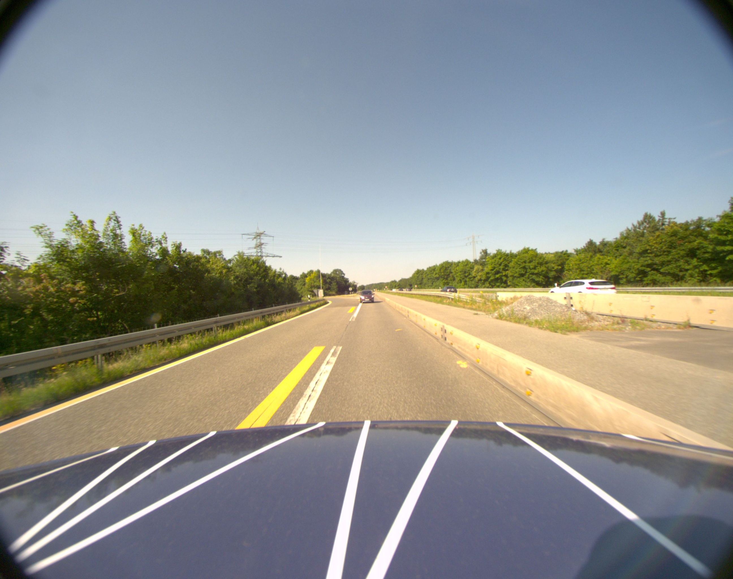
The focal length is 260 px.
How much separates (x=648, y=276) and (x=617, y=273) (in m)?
4.97

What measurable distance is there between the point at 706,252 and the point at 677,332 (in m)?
27.9

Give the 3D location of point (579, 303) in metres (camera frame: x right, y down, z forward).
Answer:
(9.43, 0.48, 11.46)

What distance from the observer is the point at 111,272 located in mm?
10393

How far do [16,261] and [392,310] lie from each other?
58.1ft

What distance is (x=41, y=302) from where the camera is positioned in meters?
8.19

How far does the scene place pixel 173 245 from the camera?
14761mm

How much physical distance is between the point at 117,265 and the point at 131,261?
1.44 m

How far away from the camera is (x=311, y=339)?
9072 mm

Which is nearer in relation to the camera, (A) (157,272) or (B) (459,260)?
(A) (157,272)

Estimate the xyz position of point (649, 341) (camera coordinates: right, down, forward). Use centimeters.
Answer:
(721, 125, 659)

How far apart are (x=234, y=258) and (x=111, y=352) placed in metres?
19.3

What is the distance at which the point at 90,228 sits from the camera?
32.9ft

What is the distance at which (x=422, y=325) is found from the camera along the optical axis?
9.52 m

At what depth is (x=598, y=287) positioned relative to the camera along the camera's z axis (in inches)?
597

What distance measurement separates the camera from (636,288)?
1412 centimetres

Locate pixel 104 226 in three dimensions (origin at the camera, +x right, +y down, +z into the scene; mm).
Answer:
(-10935, -2747, 10672)

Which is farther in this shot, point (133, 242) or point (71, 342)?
point (133, 242)

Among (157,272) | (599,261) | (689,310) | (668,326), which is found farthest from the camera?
(599,261)

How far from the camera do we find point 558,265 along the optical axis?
37.9m

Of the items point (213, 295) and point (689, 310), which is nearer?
point (689, 310)

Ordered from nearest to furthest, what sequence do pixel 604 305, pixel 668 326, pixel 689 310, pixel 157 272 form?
pixel 689 310 < pixel 668 326 < pixel 604 305 < pixel 157 272

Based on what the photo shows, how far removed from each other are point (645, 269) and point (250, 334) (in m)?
36.1
